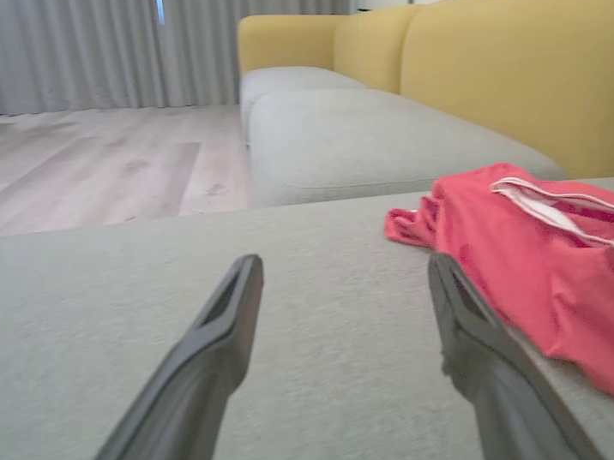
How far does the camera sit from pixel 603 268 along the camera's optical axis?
21.8 cm

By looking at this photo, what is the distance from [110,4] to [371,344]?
150.67 inches

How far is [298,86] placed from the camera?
1713mm

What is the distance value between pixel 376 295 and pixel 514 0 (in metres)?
1.03

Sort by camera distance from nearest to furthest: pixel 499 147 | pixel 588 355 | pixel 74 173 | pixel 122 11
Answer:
pixel 588 355 < pixel 499 147 < pixel 74 173 < pixel 122 11

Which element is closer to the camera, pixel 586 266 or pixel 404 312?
pixel 586 266

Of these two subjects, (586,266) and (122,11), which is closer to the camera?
(586,266)

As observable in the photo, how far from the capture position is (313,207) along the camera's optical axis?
0.47m

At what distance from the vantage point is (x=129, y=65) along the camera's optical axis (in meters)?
3.46

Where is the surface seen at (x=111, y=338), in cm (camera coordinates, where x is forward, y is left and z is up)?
(27.4, 12.3, -6.9)

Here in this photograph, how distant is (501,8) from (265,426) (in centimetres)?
116.0

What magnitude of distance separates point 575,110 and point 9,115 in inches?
155.90

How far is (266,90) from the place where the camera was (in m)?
1.74

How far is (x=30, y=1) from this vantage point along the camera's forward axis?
3.19m

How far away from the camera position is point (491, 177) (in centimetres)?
36.3

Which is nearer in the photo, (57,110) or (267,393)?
(267,393)

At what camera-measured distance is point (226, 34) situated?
3.46m

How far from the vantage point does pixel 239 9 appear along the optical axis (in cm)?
339.8

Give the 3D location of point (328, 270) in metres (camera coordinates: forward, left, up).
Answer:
(0.330, -0.018, -0.032)

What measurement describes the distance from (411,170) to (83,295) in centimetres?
54.6

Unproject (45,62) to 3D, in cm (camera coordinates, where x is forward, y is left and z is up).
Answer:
(335.3, 200.3, 129.6)

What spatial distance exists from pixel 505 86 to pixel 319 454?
102.7cm

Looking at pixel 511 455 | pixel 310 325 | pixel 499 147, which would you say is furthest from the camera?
pixel 499 147
